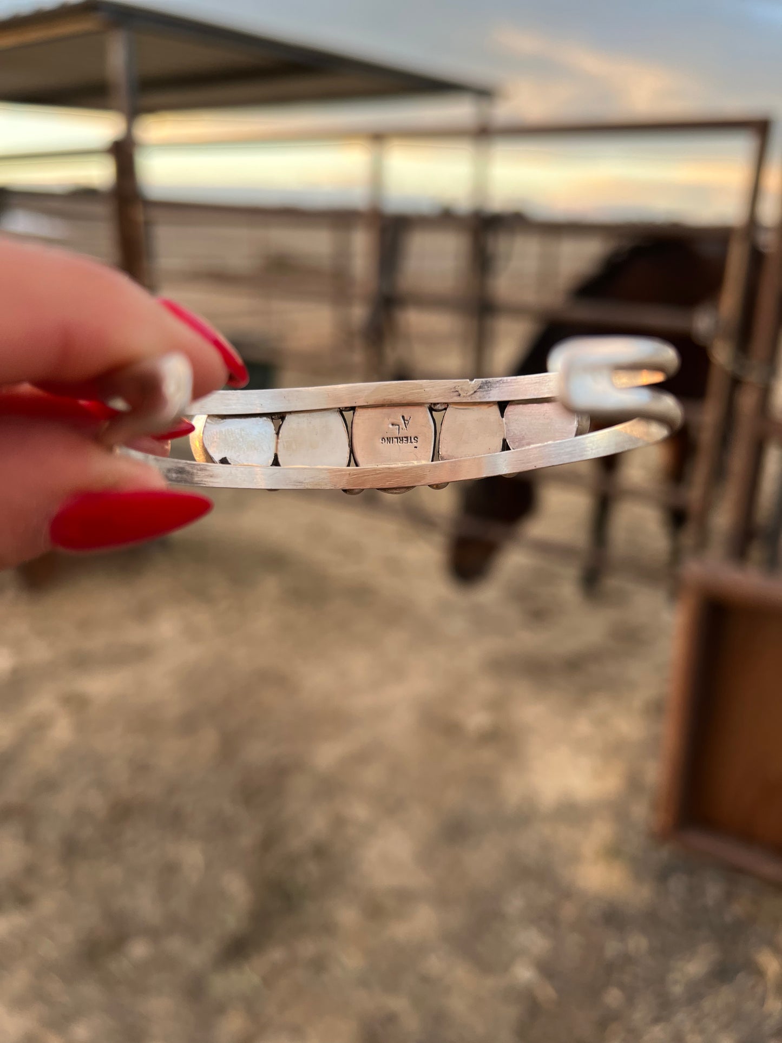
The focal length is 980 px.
range to pixel (425, 863) (cm): 212
est. distance the dark brown horse at (619, 286) to pixel (705, 778) (cm): 194
measured depth of the dark brown horse (cm): 353
sensor-to-pixel (605, 680) distance (cm): 301
pixel (771, 857) depth from viewpoint (cm): 212
